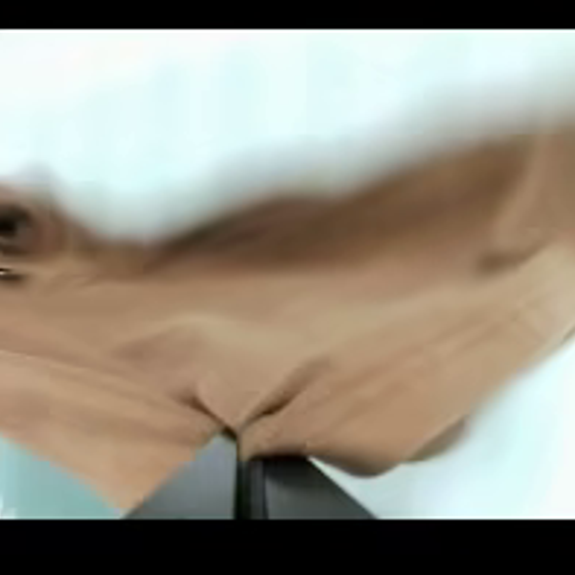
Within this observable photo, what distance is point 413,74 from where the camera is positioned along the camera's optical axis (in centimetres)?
49.1

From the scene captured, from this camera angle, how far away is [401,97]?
49.1 centimetres

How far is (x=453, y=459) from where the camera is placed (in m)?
0.450

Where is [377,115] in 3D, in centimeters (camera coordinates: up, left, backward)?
(12.5, -6.5, -49.5)

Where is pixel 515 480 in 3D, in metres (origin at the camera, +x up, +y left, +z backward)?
(-0.122, -0.144, -0.431)

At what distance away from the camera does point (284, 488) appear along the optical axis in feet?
0.476

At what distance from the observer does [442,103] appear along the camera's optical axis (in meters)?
0.476

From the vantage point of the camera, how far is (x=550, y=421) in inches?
16.80

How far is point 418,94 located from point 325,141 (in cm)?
7.4

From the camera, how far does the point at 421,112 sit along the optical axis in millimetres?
481

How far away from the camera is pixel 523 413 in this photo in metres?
0.434

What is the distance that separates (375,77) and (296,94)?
0.205ft

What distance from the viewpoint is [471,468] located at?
44.4cm

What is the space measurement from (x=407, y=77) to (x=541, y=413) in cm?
24.9

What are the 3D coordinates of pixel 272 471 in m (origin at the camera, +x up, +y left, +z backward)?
(-0.043, 0.003, -0.155)
